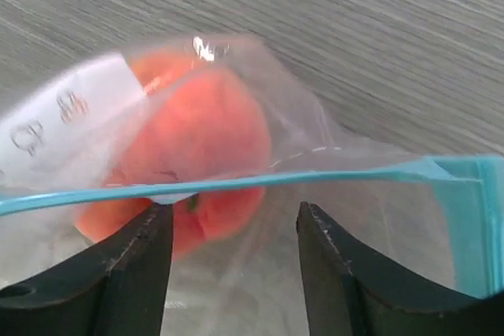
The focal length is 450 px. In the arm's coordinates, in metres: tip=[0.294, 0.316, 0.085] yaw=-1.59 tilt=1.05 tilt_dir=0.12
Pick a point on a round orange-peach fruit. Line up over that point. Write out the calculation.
Round orange-peach fruit: pixel (184, 155)
Going straight down, the gripper lands at: (267, 220)
Gap right in the image ~ -0.015 m
Gap up in the image ~ 0.019 m
Image right, in the arm's axes = (cos(yaw), sin(yaw)) = (cos(-1.59), sin(-1.59)) = (-0.019, -1.000)
Image up, in the arm's axes = (-sin(yaw), cos(yaw)) = (1.000, -0.019)
Move = gap right * image right + gap up * image up = -0.015 * (-0.019, -1.000) + 0.019 * (1.000, -0.019) = (0.019, 0.015) m
Goal = tip + move = (0.294, 0.316) + (0.019, 0.015) = (0.313, 0.331) m
Length of the move = sqrt(0.019**2 + 0.015**2) = 0.024 m
Lined up before moving (within 0.02 m)? 0.024 >= 0.02, so no
